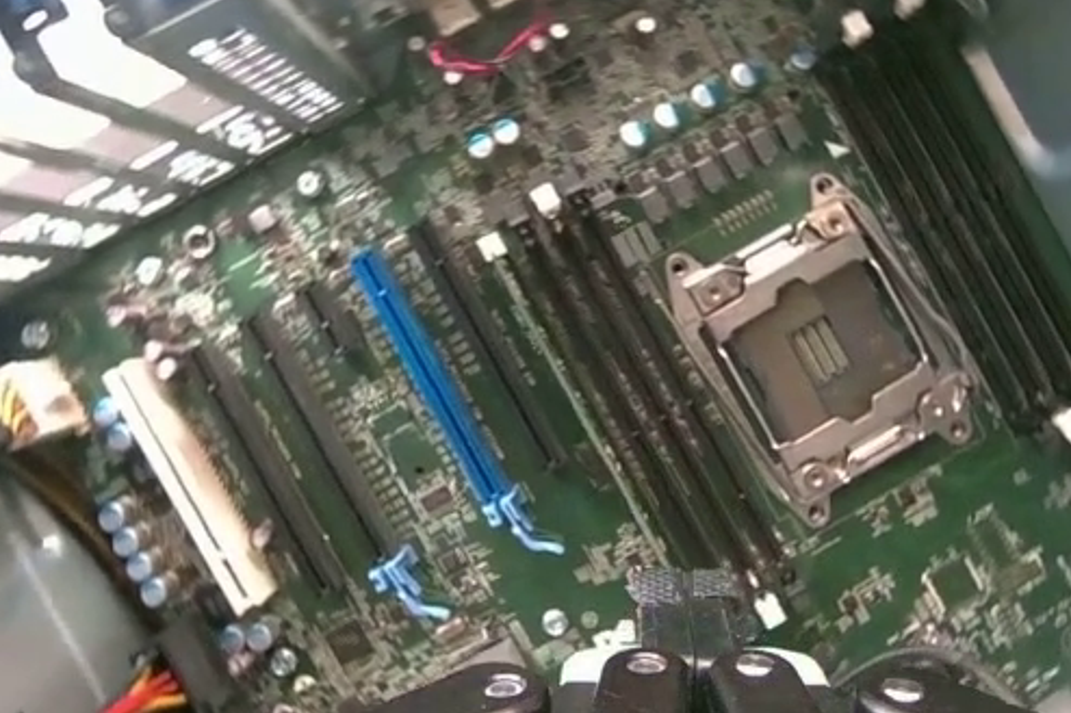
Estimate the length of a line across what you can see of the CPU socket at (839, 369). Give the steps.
Actual size ≈ 8.5 cm
Opposite edges: (763, 236), (890, 458)
Size in pixels = √((890 − 763)² + (458 − 236)²) = 256 px
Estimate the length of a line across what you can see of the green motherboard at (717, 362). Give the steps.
Actual size ≈ 29.4 cm
Opposite edges: (266, 621), (1026, 185)
Size in pixels = √((1026 − 266)² + (621 − 185)²) = 876 px
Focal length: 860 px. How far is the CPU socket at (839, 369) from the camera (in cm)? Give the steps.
Distance from the camera = focal length × actual size ÷ size in pixels = 860 × 8.5 ÷ 256 = 28.6 cm
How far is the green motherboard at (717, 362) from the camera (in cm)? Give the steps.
Distance from the camera = focal length × actual size ÷ size in pixels = 860 × 29.4 ÷ 876 = 28.9 cm
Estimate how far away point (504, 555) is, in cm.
28.2
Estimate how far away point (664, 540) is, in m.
0.281
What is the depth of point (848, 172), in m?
0.290
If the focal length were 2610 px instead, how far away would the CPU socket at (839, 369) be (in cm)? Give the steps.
Distance from the camera = focal length × actual size ÷ size in pixels = 2610 × 8.5 ÷ 256 = 86.7 cm
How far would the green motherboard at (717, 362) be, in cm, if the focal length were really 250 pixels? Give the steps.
Distance from the camera = focal length × actual size ÷ size in pixels = 250 × 29.4 ÷ 876 = 8.4 cm
